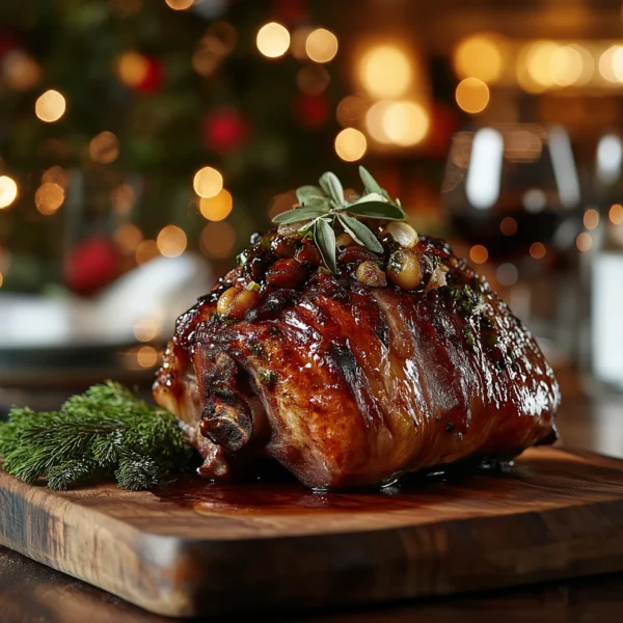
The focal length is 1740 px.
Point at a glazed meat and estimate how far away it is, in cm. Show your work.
Pixel: (353, 362)
Edges: (166, 359), (549, 369)
Span in the image = sqrt((549 - 166)^2 + (369 - 359)^2) = 383 px
True span: about 18.8 cm
Distance from the camera = focal length * true span / span in the image = 1740 * 18.8 / 383 = 85.4 cm
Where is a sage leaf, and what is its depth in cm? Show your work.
Pixel: (378, 211)
Edges: (348, 208), (406, 215)
Span in the image = sqrt((406 - 348)^2 + (215 - 208)^2) = 58 px
True span: about 3.0 cm
Distance from the camera = focal length * true span / span in the image = 1740 * 3.0 / 58 = 90.0 cm
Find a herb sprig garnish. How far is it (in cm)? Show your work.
Pixel: (341, 212)
Edges: (273, 220), (401, 208)
Span in the image = sqrt((401 - 273)^2 + (220 - 208)^2) = 129 px
True span: about 6.5 cm
Distance from the camera = focal length * true span / span in the image = 1740 * 6.5 / 129 = 87.7 cm
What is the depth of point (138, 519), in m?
0.754
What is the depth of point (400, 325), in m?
0.855
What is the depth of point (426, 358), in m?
0.856
